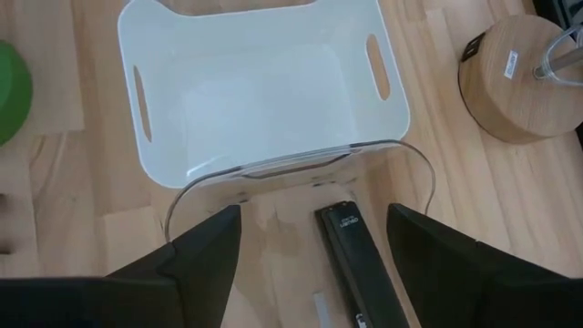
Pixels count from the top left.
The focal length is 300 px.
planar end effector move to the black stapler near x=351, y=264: Right 39 mm, down 101 mm
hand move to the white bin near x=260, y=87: Left 39 mm, up 27 mm, forward 200 mm
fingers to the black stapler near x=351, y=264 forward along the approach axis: 98 mm
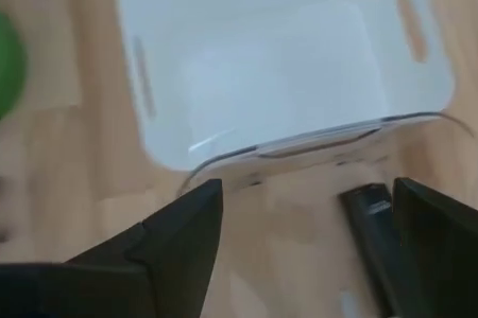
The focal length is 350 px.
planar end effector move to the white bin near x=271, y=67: Left 17 mm, up 7 mm
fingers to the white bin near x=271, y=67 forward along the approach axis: 195 mm
